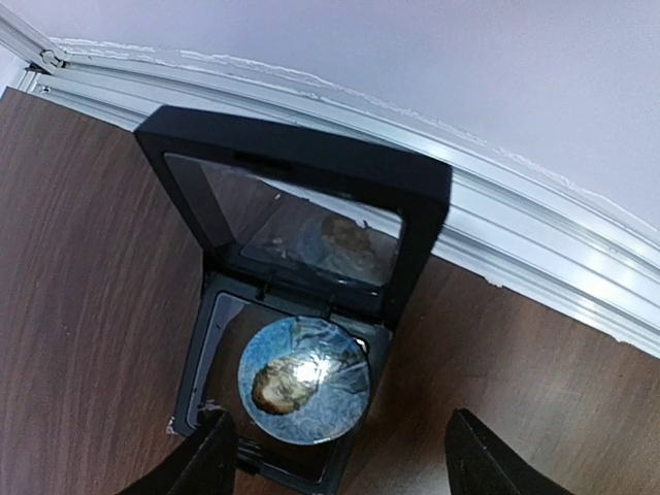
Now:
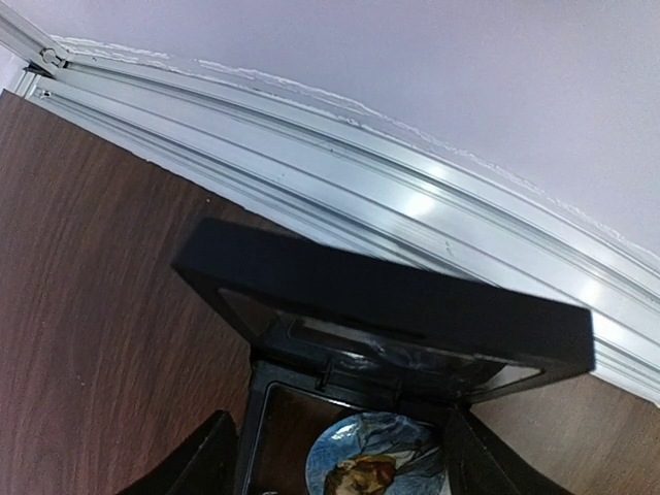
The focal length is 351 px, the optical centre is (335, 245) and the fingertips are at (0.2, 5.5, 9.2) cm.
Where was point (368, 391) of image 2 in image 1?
[303, 303]
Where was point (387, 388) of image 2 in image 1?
[320, 300]
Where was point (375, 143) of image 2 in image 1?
[334, 113]
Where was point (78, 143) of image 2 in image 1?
[74, 124]
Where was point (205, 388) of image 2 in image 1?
[171, 320]
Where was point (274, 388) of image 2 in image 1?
[222, 297]
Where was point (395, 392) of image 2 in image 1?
[327, 305]
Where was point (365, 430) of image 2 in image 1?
[298, 332]
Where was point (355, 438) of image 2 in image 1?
[288, 338]
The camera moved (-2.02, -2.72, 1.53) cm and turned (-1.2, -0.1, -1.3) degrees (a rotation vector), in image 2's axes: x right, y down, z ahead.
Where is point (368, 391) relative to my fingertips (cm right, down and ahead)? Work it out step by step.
Match in image 1: (303, 303)
Lens distortion: too large to triangulate
Depth by eye ≈ 9.4 cm
Right of the camera ≈ 1.0 cm
Down from the camera ≈ 4.2 cm
From the fingertips = (right, down, depth) − fingertips = (1.0, 4.2, 9.4) − (0.2, 5.5, 9.2) = (0.8, -1.3, 0.2) cm
Would closing now pinch that exact spot? maybe
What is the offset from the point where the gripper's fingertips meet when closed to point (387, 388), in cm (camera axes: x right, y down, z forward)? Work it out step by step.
Match in image 1: (320, 300)
Lens distortion: too large to triangulate
Depth by eye ≈ 9.3 cm
Right of the camera ≈ 1.5 cm
Down from the camera ≈ 4.0 cm
From the fingertips = (right, down, depth) − fingertips = (1.5, 4.0, 9.3) − (0.2, 5.5, 9.2) = (1.3, -1.5, 0.1) cm
Would closing now pinch that exact spot? maybe
